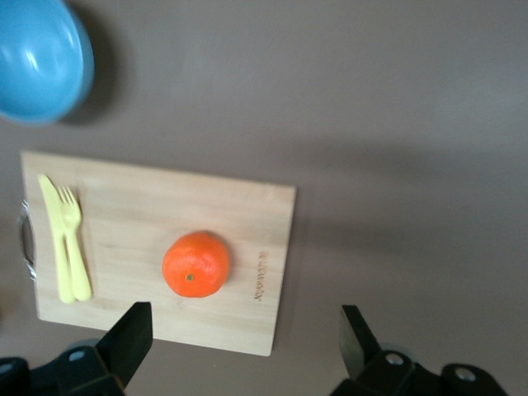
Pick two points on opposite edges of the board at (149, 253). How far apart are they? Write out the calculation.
True size: about 32.9 cm
Edges: (33, 238), (284, 272)
Size in pixels = sqrt((284 - 33)^2 + (272 - 238)^2) = 253 px
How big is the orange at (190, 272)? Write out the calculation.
True size: about 7.6 cm
Edges: (175, 293), (217, 238)
Size in pixels = sqrt((217 - 175)^2 + (293 - 238)^2) = 69 px
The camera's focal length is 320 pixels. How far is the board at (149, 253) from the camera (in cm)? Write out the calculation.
Depth = focal length * true size / size in pixels = 320 * 32.9 / 253 = 41.6 cm
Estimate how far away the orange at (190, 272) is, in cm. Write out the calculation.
Depth = focal length * true size / size in pixels = 320 * 7.6 / 69 = 35.2 cm
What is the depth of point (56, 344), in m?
0.471
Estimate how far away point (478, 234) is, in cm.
38.4
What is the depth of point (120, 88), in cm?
36.6
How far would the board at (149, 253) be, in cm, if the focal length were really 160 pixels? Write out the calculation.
Depth = focal length * true size / size in pixels = 160 * 32.9 / 253 = 20.8 cm
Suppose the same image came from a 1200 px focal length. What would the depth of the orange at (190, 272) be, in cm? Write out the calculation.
Depth = focal length * true size / size in pixels = 1200 * 7.6 / 69 = 132.2 cm
